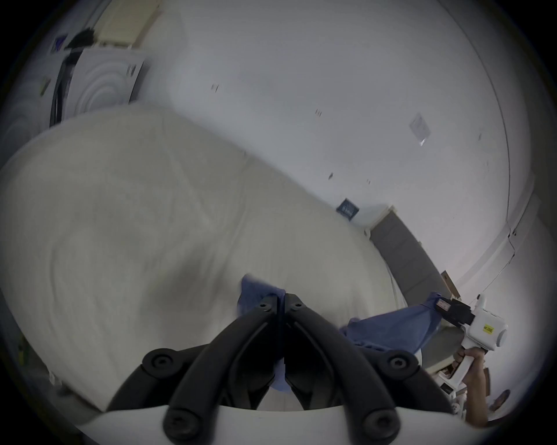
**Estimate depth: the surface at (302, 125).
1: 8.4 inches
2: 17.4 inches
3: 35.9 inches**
3

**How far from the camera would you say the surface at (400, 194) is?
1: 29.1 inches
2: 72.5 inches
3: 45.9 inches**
3

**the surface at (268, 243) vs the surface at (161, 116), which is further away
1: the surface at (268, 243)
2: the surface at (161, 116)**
2

